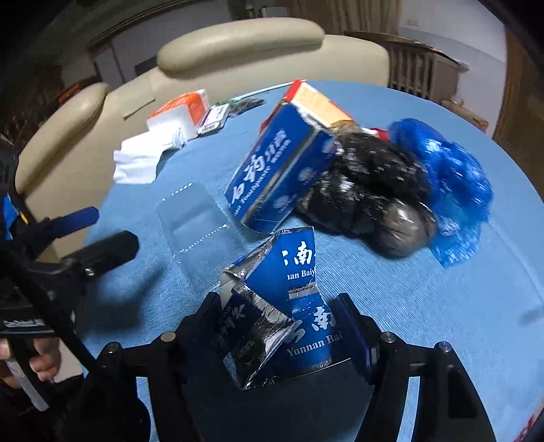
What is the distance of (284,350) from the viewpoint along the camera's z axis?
0.334 ft

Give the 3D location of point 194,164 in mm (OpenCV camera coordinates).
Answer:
(-115, -106, 268)

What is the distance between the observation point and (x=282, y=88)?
48.6 centimetres

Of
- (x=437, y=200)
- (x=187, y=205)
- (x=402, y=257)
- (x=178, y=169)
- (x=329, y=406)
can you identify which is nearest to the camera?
(x=329, y=406)

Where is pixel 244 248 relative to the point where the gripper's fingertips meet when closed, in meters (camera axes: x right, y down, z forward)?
(-0.026, -0.029, 0.038)

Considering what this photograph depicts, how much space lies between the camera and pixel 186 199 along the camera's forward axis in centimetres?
22.0

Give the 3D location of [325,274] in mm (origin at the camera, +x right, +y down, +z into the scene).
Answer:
(35, 24, 143)

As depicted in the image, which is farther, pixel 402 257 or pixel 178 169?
pixel 178 169

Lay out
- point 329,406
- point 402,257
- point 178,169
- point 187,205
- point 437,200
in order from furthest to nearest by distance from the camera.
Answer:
point 178,169 → point 187,205 → point 402,257 → point 437,200 → point 329,406

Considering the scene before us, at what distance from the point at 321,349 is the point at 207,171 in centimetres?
23.4

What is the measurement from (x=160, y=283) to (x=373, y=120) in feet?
1.26

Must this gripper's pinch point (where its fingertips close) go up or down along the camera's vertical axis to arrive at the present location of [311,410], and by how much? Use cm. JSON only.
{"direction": "down", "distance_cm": 6.3}

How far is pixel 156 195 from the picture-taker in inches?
9.38

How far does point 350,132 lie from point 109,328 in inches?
10.39

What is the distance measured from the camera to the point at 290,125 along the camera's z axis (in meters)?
0.12

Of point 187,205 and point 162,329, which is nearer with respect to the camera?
point 162,329

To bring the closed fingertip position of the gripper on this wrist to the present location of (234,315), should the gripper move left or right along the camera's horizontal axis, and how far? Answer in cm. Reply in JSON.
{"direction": "left", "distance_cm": 2.3}

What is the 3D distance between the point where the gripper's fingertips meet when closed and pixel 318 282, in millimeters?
31

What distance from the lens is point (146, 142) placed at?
287 millimetres

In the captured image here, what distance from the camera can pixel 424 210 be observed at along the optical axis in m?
0.11

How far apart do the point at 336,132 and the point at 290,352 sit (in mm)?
154

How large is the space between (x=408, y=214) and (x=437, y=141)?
0.06m

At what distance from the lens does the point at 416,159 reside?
103 millimetres

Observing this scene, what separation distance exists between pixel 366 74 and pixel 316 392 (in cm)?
94.1

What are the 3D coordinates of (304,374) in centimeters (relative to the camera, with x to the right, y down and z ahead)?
(1.6, 7.3, 9.5)

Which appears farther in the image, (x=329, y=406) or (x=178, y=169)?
(x=178, y=169)

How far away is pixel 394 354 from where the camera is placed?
0.06 meters
